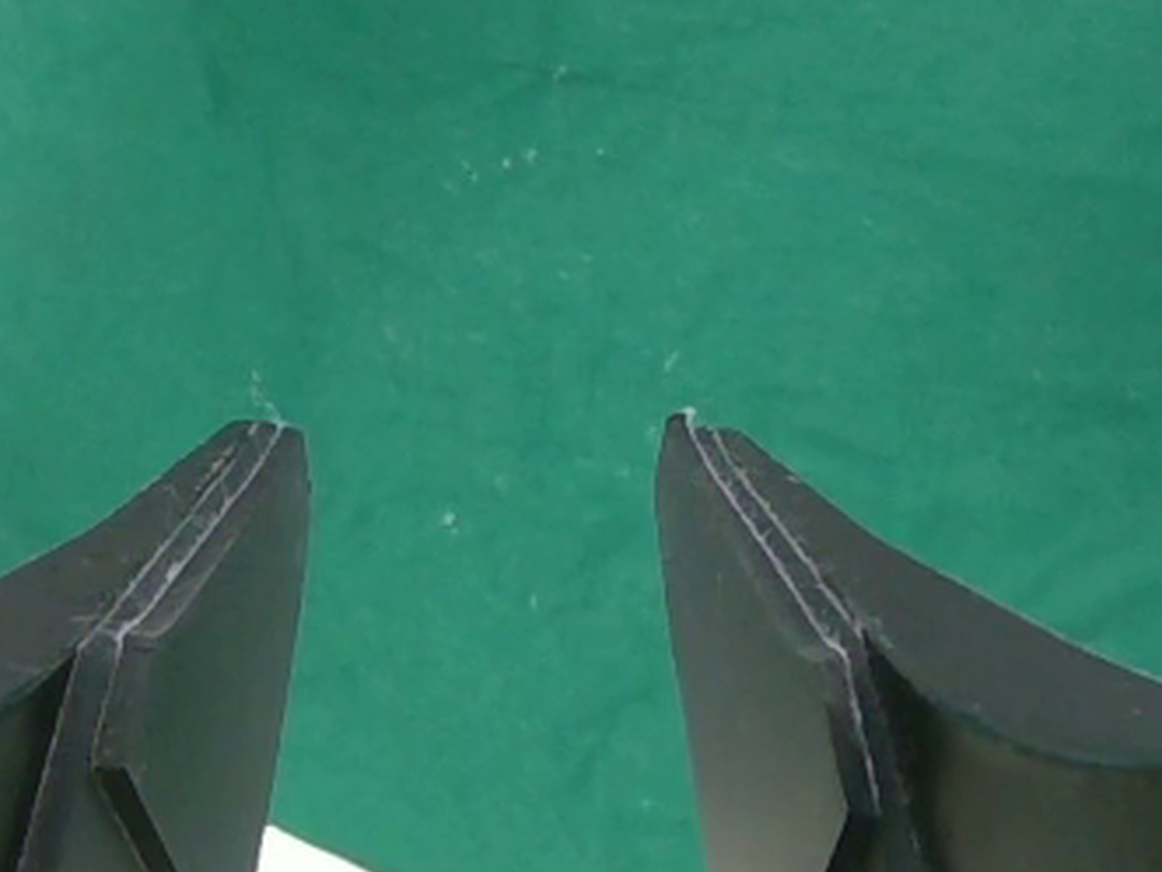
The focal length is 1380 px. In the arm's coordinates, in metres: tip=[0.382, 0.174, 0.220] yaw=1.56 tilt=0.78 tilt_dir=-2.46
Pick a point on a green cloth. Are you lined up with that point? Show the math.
Green cloth: pixel (414, 159)
Where the gripper would land if it went straight down: (951, 121)
Error right in the image ≈ -0.151 m
Error up in the image ≈ -0.028 m
Image right, in the arm's axes = (cos(yaw), sin(yaw)) = (cos(1.56), sin(1.56)) = (0.011, 1.000)
Image up, in the arm's axes = (-sin(yaw), cos(yaw)) = (-1.000, 0.011)
Move = error right × image right + error up × image up = -0.151 × (0.011, 1.000) + (-0.028) × (-1.000, 0.011) = (0.026, -0.151) m
Target = tip + move = (0.382, 0.174) + (0.026, -0.151) = (0.408, 0.023) m
Distance to move = √(0.026² + (-0.151)²) = 0.153 m
Lined up (within 0.02 m)? 0.153 ≥ 0.02, so no
